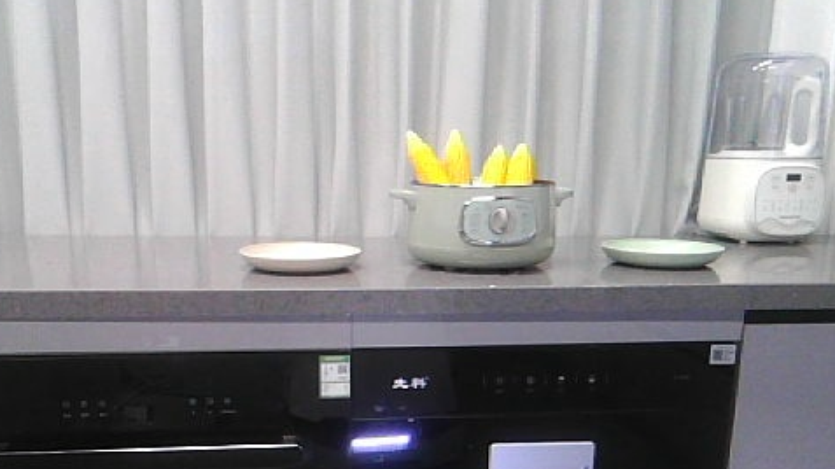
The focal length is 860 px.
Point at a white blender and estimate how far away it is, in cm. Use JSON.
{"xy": [762, 177], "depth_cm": 165.5}
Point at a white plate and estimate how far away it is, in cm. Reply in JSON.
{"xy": [294, 258], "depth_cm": 136.8}
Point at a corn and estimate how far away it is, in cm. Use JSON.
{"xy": [431, 170], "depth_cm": 140.5}
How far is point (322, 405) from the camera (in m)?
1.256
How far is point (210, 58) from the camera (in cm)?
169.6
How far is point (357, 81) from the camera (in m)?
1.738
